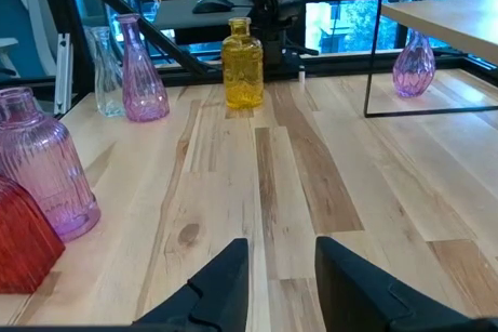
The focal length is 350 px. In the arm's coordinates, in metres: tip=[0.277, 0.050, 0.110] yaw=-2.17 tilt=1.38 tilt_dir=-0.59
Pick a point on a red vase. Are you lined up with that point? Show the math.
Red vase: pixel (3, 243)
Spot straight below the gripper: below the image
Error right in the image ≈ -0.192 m
Error up in the image ≈ 0.110 m
Image right, in the arm's axes = (cos(yaw), sin(yaw)) = (cos(-2.17), sin(-2.17)) = (-0.564, -0.826)
Image up, in the arm's axes = (-sin(yaw), cos(yaw)) = (0.826, -0.564)
Move = error right · image right + error up · image up = -0.192 · (-0.564, -0.826) + 0.110 · (0.826, -0.564) = (0.199, 0.097) m
Goal = tip + move = (0.277, 0.050) + (0.199, 0.097) = (0.476, 0.147) m
Length of the move = √(0.199² + 0.097²) = 0.221 m
Lined up (within 0.02 m)? 0.221 ≥ 0.02, so no
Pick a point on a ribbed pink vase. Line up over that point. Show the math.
Ribbed pink vase: pixel (32, 151)
Spot straight below the gripper: below the image
Error right in the image ≈ -0.183 m
Error up in the image ≈ 0.165 m
Image right, in the arm's axes = (cos(yaw), sin(yaw)) = (cos(-2.17), sin(-2.17)) = (-0.564, -0.826)
Image up, in the arm's axes = (-sin(yaw), cos(yaw)) = (0.826, -0.564)
Move = error right · image right + error up · image up = -0.183 · (-0.564, -0.826) + 0.165 · (0.826, -0.564) = (0.240, 0.058) m
Goal = tip + move = (0.277, 0.050) + (0.240, 0.058) = (0.517, 0.108) m
Length of the move = √(0.240² + 0.058²) = 0.247 m
Lined up before the move (within 0.02 m)? 0.247 ≥ 0.02, so no
